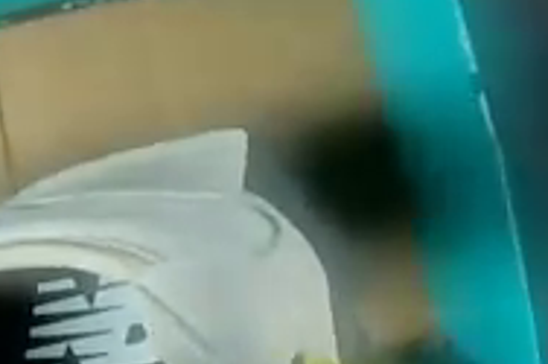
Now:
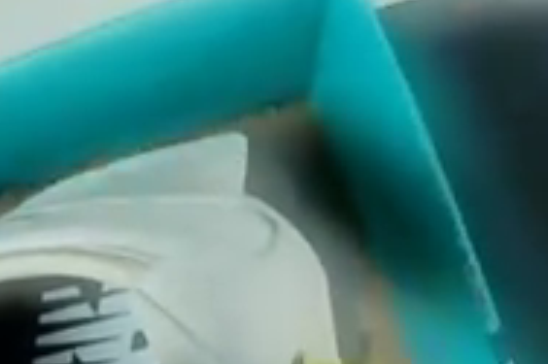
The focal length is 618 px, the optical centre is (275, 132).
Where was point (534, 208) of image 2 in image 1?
[498, 77]
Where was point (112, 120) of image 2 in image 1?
out of view
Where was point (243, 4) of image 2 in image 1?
out of view
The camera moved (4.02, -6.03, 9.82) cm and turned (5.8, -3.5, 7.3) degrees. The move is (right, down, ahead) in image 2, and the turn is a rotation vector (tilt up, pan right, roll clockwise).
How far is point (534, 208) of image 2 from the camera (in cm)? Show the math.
In image 1: (498, 77)
Lens distortion: too large to triangulate
Depth ~ 31.3 cm
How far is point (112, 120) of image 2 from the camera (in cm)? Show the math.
In image 1: out of view, so can't triangulate
Depth ~ 24.3 cm
